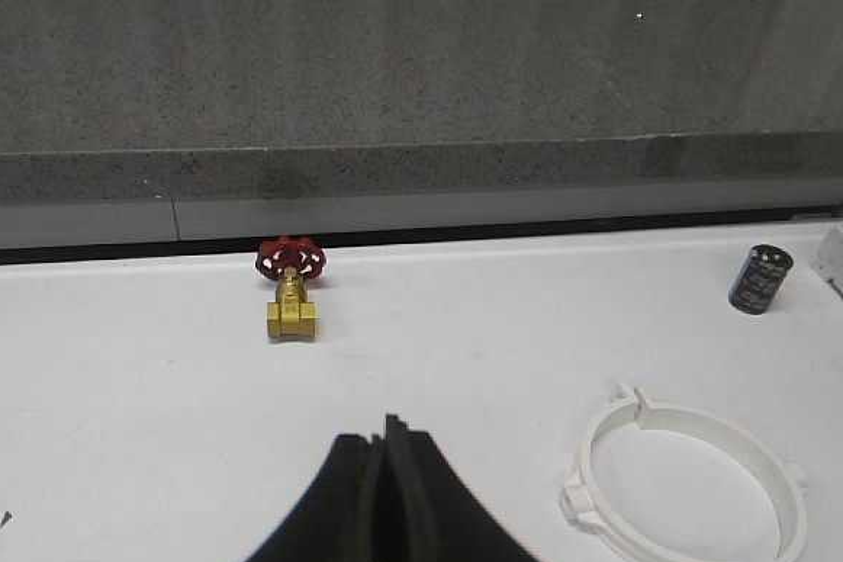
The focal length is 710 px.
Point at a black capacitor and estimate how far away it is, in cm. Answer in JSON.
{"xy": [766, 265], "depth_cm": 51.5}
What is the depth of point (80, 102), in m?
0.55
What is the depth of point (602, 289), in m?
0.56
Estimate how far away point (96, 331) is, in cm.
50.8
